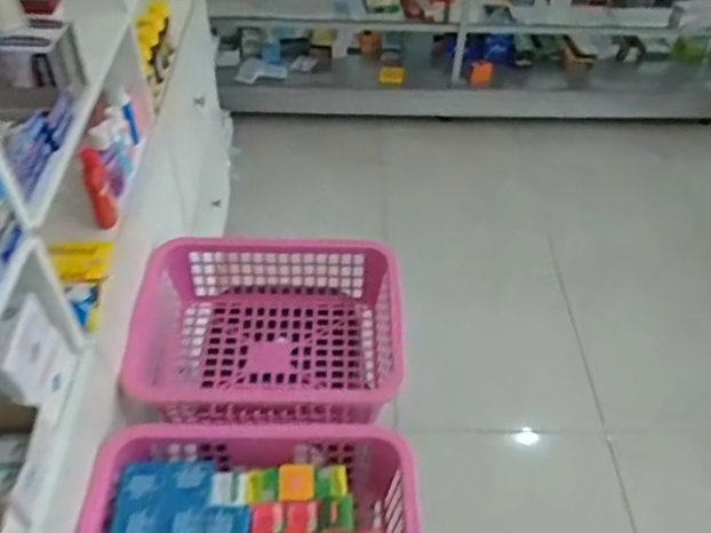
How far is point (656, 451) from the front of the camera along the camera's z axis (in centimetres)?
161.9

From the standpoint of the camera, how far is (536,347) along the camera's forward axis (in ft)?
7.187

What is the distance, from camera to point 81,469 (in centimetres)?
81.6

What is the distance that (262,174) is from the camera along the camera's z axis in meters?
2.198

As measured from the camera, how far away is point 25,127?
2.411ft

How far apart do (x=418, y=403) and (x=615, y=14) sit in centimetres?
148.6

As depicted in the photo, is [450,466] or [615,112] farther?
[615,112]

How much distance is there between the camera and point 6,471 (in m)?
0.724

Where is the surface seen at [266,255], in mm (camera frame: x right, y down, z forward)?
(-152, -19, 1133)

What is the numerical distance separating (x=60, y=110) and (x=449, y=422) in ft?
6.253

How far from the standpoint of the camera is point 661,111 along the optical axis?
2540 millimetres

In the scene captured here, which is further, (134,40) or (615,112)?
(615,112)

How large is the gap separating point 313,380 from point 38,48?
24.80 inches

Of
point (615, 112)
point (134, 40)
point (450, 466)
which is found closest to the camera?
point (134, 40)

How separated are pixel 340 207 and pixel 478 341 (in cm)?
66.7

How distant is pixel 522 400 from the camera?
2263 millimetres

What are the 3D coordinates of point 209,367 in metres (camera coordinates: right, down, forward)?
(-0.243, 0.169, 1.102)

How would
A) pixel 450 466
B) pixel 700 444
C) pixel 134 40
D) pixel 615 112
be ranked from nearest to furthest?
1. pixel 134 40
2. pixel 700 444
3. pixel 450 466
4. pixel 615 112

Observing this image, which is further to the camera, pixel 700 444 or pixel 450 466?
pixel 450 466

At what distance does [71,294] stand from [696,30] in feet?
7.187

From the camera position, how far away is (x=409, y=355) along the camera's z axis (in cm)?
241.3

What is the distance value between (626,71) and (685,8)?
32.5 centimetres

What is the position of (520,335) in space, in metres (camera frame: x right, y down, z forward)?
(0.554, 0.232, 2.212)
